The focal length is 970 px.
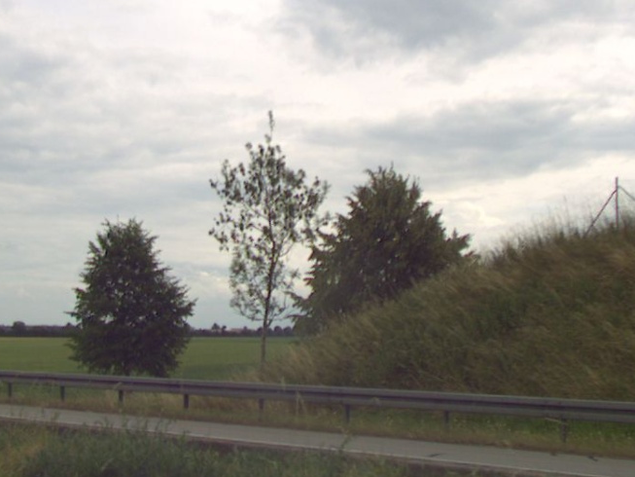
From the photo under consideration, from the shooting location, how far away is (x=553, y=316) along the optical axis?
72.9 ft

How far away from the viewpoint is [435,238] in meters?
35.8

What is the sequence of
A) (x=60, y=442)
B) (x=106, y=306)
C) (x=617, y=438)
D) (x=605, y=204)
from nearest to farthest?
(x=60, y=442) < (x=617, y=438) < (x=605, y=204) < (x=106, y=306)

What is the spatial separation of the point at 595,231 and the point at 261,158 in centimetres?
942

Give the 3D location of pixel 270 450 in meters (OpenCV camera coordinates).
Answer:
(-0.68, 2.96, 13.85)

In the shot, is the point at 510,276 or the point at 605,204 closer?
the point at 510,276

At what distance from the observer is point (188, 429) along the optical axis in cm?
1728

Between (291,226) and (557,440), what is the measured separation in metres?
13.4

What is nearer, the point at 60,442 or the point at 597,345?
the point at 60,442

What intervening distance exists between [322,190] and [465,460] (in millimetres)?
15296

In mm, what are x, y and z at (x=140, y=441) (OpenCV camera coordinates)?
(-2711, 3007, 14483)

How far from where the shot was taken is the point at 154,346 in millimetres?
36182

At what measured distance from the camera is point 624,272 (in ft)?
75.0

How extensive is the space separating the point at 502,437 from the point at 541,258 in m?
9.39

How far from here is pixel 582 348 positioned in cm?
2117

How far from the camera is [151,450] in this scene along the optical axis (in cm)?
1289

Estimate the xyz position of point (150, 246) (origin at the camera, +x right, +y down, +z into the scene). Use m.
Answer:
(-6.51, 0.28, 37.23)

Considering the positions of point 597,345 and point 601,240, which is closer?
point 597,345

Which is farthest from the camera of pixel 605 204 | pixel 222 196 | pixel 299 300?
pixel 299 300

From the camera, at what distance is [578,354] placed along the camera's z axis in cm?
2075

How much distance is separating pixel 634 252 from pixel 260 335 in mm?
10151

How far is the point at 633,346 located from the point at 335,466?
10.3 m

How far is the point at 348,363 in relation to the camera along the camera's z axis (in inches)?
921
